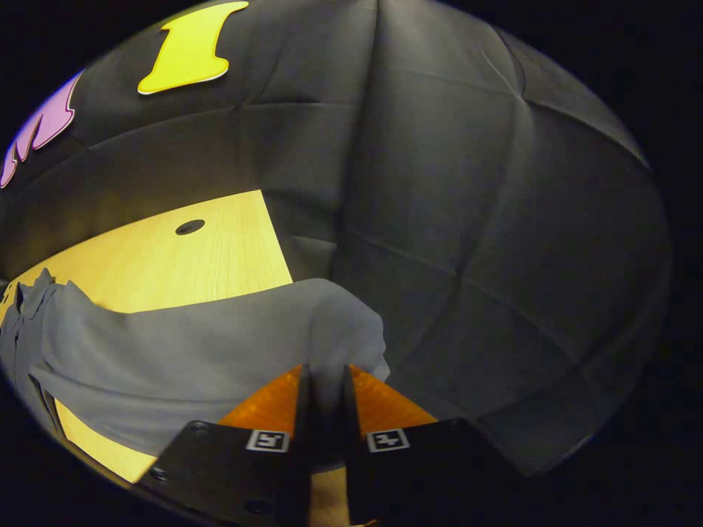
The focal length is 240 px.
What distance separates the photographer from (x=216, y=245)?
0.856 feet

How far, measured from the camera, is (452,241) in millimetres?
343

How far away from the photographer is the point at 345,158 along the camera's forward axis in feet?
1.369

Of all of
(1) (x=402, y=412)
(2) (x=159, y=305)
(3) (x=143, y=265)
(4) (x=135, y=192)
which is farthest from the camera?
(4) (x=135, y=192)

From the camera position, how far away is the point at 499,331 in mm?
317

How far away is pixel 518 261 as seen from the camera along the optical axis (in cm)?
28.8

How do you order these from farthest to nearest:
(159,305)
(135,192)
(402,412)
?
(135,192)
(159,305)
(402,412)

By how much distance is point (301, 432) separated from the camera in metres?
0.062

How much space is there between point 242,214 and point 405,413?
37.0 cm

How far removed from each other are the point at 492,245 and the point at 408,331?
24.1cm

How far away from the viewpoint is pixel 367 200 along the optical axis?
0.413 m

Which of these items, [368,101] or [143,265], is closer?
[143,265]

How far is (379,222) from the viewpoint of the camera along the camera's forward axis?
1.345 ft

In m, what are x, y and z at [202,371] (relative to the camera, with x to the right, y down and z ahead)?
(-0.098, 0.083, 0.119)

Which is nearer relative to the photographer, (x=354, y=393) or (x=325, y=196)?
(x=354, y=393)

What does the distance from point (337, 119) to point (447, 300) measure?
1.375 ft

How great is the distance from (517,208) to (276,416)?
0.378 m

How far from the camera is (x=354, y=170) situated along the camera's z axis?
411mm

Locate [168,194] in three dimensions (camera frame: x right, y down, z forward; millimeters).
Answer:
(-373, -171, 360)

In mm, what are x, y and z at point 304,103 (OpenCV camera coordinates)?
(-74, -340, 335)

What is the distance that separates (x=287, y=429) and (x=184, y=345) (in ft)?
0.411

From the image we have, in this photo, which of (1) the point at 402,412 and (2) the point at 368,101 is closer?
(1) the point at 402,412

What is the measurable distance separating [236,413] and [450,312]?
37.1cm
